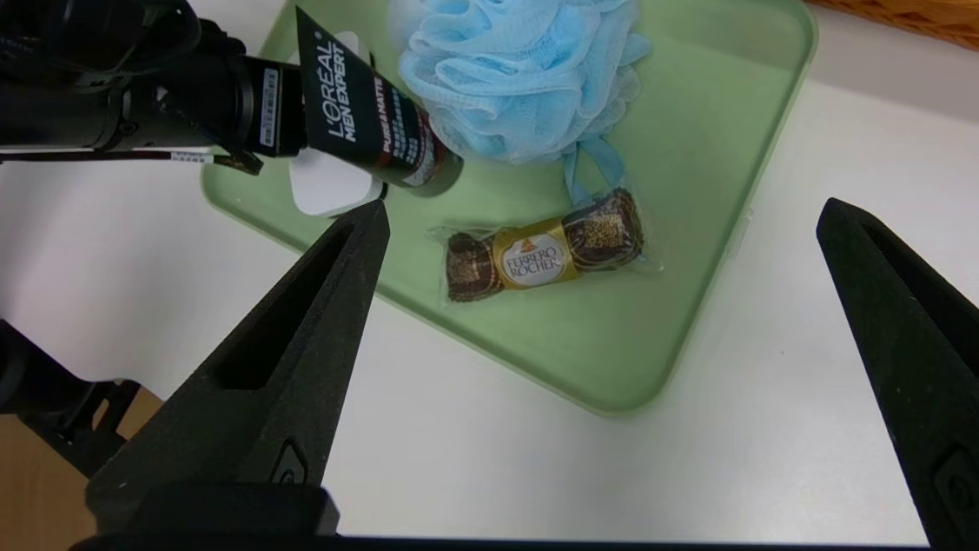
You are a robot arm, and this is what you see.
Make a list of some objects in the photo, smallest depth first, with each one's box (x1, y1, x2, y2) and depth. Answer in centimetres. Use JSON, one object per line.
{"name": "Ferrero Rocher chocolate pack", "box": [445, 188, 645, 302], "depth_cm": 30.6}
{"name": "white plastic object", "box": [289, 31, 385, 217], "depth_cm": 37.1}

